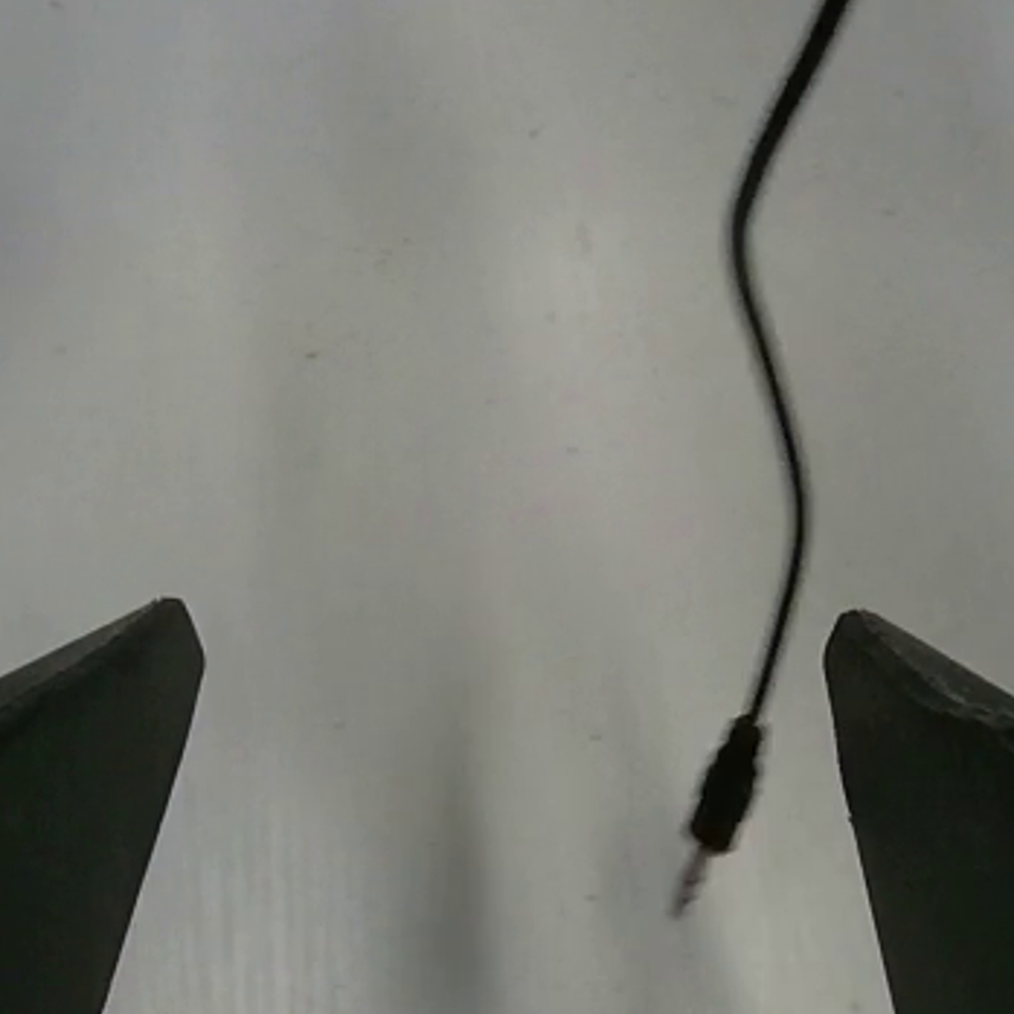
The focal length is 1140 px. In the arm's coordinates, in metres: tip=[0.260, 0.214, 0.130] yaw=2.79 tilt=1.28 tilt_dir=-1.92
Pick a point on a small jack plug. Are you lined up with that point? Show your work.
Small jack plug: at (716, 803)
Going straight down, the gripper lands at: (518, 784)
Error right in the image ≈ 0.044 m
Error up in the image ≈ -0.004 m
Image right, in the arm's axes = (cos(yaw), sin(yaw)) = (cos(2.79), sin(2.79)) = (-0.939, 0.344)
Image up, in the arm's axes = (-sin(yaw), cos(yaw)) = (-0.344, -0.939)
Move = error right × image right + error up × image up = 0.044 × (-0.939, 0.344) + (-0.004) × (-0.344, -0.939) = (-0.040, 0.019) m
New position = tip + move = (0.260, 0.214) + (-0.040, 0.019) = (0.220, 0.233) m
Length of the move = √((-0.040)² + 0.019²) = 0.044 m
Lined up (within 0.02 m)? 0.044 ≥ 0.02, so no
